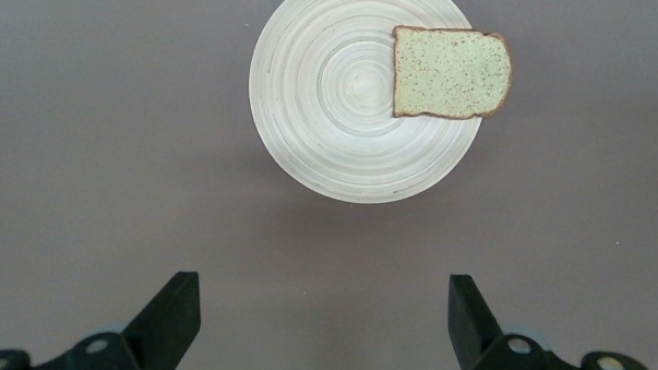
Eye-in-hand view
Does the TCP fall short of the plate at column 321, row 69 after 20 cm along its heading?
yes
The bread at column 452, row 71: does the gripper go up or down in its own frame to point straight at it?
up
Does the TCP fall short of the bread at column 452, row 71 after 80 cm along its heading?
no
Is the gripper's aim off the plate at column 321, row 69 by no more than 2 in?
no
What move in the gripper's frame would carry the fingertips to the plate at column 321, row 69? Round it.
left: 3 cm; up: 10 cm; forward: 40 cm
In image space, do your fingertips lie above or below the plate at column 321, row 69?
below
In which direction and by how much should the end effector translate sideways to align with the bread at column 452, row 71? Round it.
right: 13 cm
